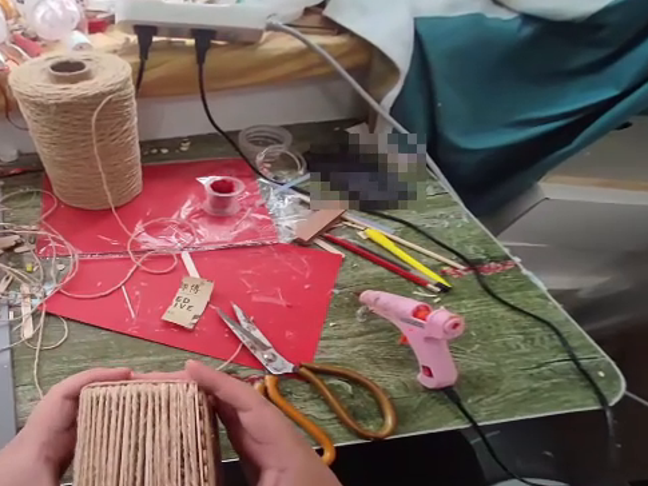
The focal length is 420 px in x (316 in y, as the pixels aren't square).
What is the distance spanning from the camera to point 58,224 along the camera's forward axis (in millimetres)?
466

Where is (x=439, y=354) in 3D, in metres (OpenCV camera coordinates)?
(0.096, 0.134, 0.429)

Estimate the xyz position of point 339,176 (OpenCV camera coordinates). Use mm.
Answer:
(9, -113, 630)

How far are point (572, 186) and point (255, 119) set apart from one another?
487 mm

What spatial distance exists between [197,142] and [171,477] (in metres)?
0.61

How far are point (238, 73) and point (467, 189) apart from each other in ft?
1.53

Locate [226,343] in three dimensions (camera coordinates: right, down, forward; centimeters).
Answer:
(-9.4, 13.3, 41.5)

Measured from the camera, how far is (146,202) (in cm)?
54.5

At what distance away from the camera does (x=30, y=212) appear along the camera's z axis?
0.47m

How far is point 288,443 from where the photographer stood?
8.80 inches

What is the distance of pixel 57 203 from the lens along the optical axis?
49.9 cm

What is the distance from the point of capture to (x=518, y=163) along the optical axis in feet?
2.63

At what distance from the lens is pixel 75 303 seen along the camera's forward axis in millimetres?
398

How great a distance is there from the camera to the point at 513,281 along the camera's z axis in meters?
0.59

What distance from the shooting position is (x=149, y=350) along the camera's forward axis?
1.277 feet

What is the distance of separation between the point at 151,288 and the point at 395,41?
1.551 feet
